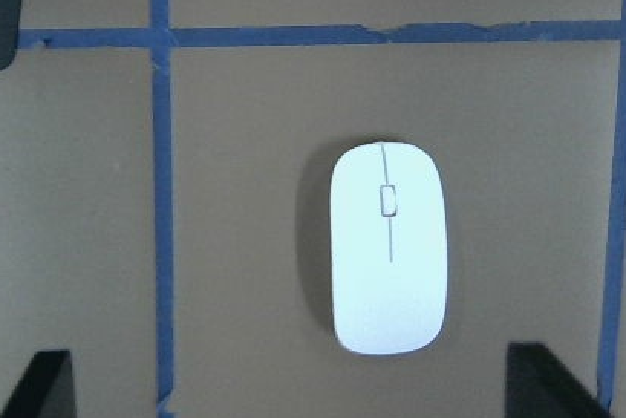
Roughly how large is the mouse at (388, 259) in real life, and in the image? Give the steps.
Physical size ≈ 10.9 cm
Opposite edges: (386, 142), (391, 354)
Size in the image = sqrt((391 - 386)^2 + (354 - 142)^2) = 212 px
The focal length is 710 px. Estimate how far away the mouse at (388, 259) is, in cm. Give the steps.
Distance = focal length * physical size / size in the image = 710 * 10.9 / 212 = 36.5 cm
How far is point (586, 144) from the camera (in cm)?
37.0
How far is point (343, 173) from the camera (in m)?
0.36
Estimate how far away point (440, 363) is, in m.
0.39
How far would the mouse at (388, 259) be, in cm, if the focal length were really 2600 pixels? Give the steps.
Distance = focal length * physical size / size in the image = 2600 * 10.9 / 212 = 133.7 cm
